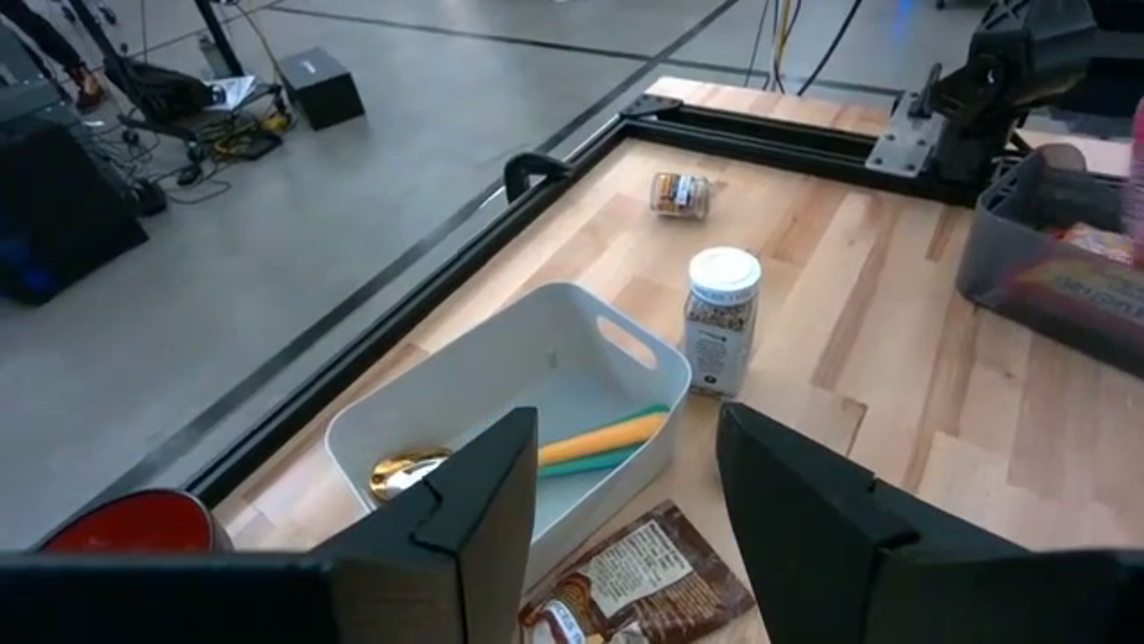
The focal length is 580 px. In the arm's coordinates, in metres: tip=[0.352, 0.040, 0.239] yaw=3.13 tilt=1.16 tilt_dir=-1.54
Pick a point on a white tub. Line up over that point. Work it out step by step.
White tub: at (535, 387)
Spot straight below the gripper: below the image
Gap right in the image ≈ -0.068 m
Gap up in the image ≈ 0.226 m
Image right, in the arm's axes = (cos(yaw), sin(yaw)) = (cos(3.13), sin(3.13)) = (-1.000, 0.012)
Image up, in the arm's axes = (-sin(yaw), cos(yaw)) = (-0.012, -1.000)
Move = gap right * image right + gap up * image up = -0.068 * (-1.000, 0.012) + 0.226 * (-0.012, -1.000) = (0.065, -0.227) m
Target = tip + move = (0.352, 0.040) + (0.065, -0.227) = (0.417, -0.187) m
Length of the move = sqrt(0.065^2 + (-0.227)^2) = 0.236 m
Already lined up (within 0.02 m)? 0.236 >= 0.02, so no
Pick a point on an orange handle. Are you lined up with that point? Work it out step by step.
Orange handle: at (599, 439)
Spot straight below the gripper: below the image
Gap right in the image ≈ -0.018 m
Gap up in the image ≈ 0.157 m
Image right, in the arm's axes = (cos(yaw), sin(yaw)) = (cos(3.13), sin(3.13)) = (-1.000, 0.012)
Image up, in the arm's axes = (-sin(yaw), cos(yaw)) = (-0.012, -1.000)
Move = gap right * image right + gap up * image up = -0.018 * (-1.000, 0.012) + 0.157 * (-0.012, -1.000) = (0.016, -0.157) m
Target = tip + move = (0.352, 0.040) + (0.016, -0.157) = (0.368, -0.117) m
Length of the move = sqrt(0.016^2 + (-0.157)^2) = 0.158 m
Lined up (within 0.02 m)? 0.158 >= 0.02, so no
